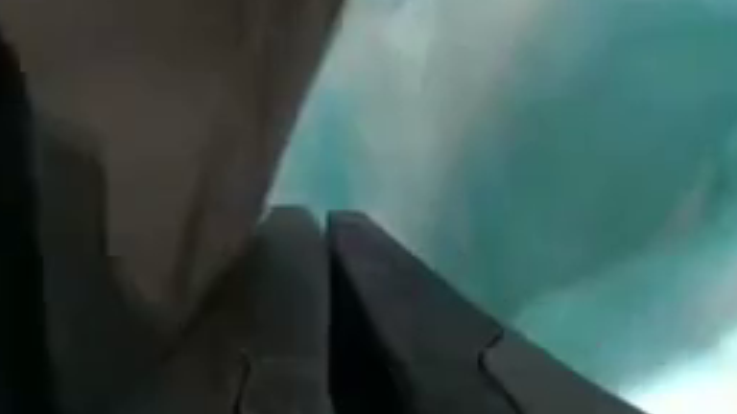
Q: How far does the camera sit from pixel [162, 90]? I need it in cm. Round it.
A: Approximately 6 centimetres.
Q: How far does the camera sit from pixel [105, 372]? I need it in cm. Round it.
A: Approximately 7 centimetres.
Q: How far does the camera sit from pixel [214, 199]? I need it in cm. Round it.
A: Approximately 7 centimetres.
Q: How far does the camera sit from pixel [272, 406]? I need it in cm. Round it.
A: Approximately 6 centimetres.
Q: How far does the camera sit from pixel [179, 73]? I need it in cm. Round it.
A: Approximately 6 centimetres.
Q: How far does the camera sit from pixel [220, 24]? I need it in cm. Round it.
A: Approximately 6 centimetres.
